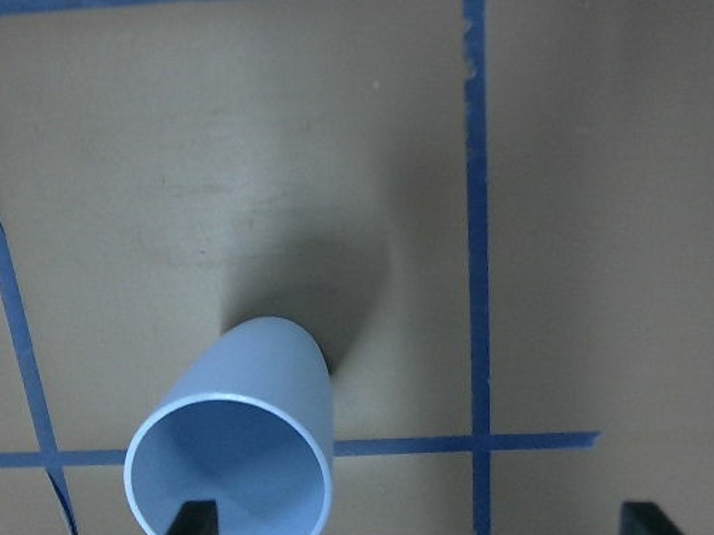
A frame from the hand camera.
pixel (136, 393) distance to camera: 32.3 centimetres.
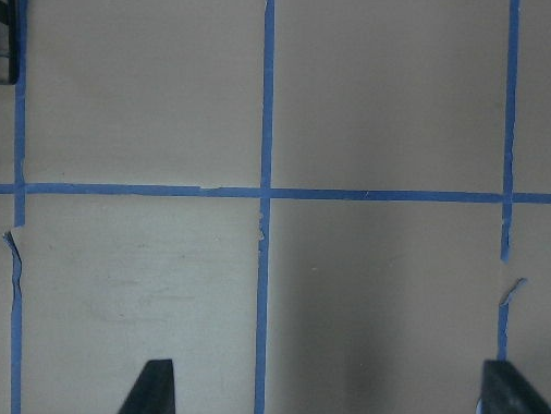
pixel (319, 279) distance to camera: 50.2 centimetres.
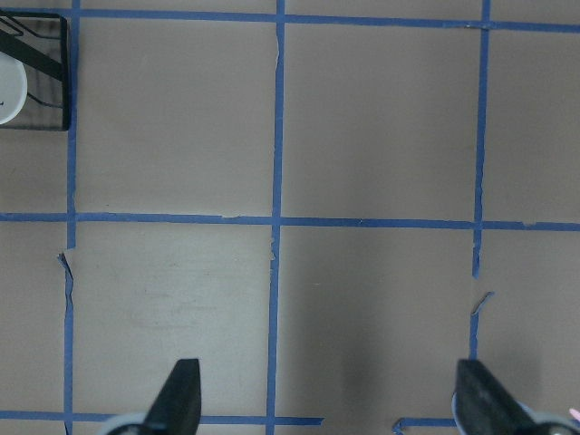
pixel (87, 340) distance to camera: 49.6 centimetres.
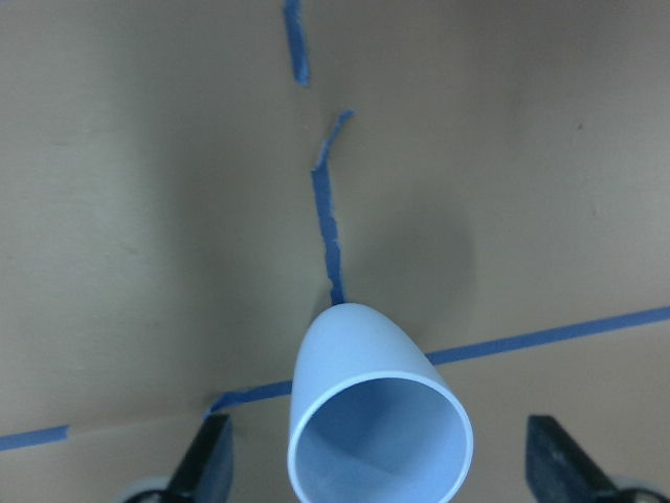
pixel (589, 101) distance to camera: 30.8 centimetres.
